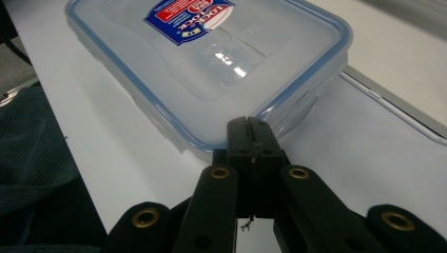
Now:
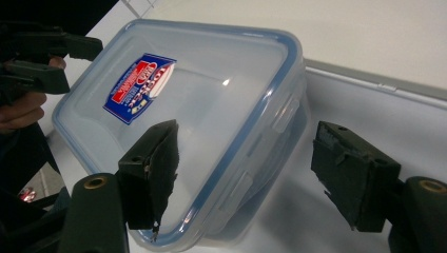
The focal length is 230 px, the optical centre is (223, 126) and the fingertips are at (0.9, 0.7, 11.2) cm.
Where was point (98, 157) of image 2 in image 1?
[134, 66]
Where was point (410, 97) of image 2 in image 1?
[390, 108]
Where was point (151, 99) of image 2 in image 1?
[206, 30]
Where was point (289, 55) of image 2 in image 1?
[341, 40]
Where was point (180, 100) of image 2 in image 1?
[238, 41]
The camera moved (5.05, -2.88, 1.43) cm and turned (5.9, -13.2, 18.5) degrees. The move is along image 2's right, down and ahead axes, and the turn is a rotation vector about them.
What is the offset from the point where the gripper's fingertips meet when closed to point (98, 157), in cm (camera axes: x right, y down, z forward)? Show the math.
In image 1: (134, 66)
Lens distortion: small
Without the rotation = (134, 66) rotated by (-5.9, 13.2, -18.5) degrees = (182, 114)
Shift in x = 182 - 98 = 84 px
Pixels from centre = 182 - 223 = -41 px
Depth = (focal length × move right - pixels from centre × move ahead) / shift = (230 × 5.05 - (-41) × 1.43) / 84 = (1161.5 - (-58.63)) / 84 = 1220.13 / 84 = 14.5 cm
Right of the camera = (x - centre x) × depth / focal length = (98 - 223) × 14.5 / 230 = -7.9 cm
Down from the camera = (y - centre y) × depth / focal length = (157 - 126) × 14.5 / 230 = 2.0 cm
Offset = (right, down, depth) - fingertips = (-7.9, 2.0, 14.5) - (0.9, 0.7, 11.2) = (-8.8, 1.3, 3.3) cm
Between the fingers? no
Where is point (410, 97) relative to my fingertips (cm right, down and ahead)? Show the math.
In image 1: (390, 108)
Lens distortion: small
Without the rotation = (390, 108) rotated by (-5.9, 13.2, -18.5) degrees = (469, 57)
Shift in x = 469 - 410 = 59 px
Pixels from centre = 469 - 223 = 246 px
Depth = (focal length × move right - pixels from centre × move ahead) / shift = (230 × 5.05 - 246 × 1.43) / 59 = (1161.5 - 351.78) / 59 = 809.72 / 59 = 13.7 cm
Right of the camera ≈ 11.3 cm
Down from the camera ≈ -1.7 cm
Offset = (right, down, depth) - fingertips = (11.3, -1.7, 13.7) - (0.9, 0.7, 11.2) = (10.4, -2.4, 2.5) cm
Between the fingers? no
